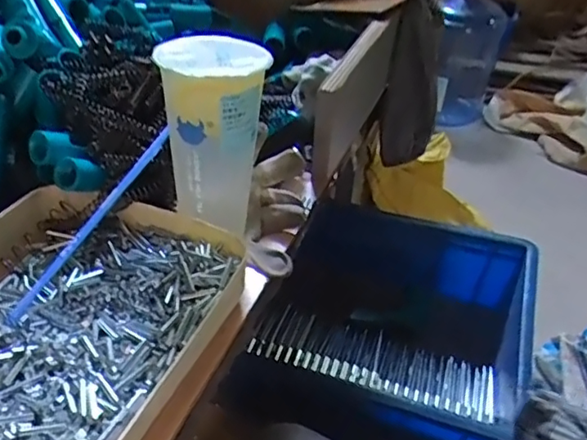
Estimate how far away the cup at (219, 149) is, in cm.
46.8
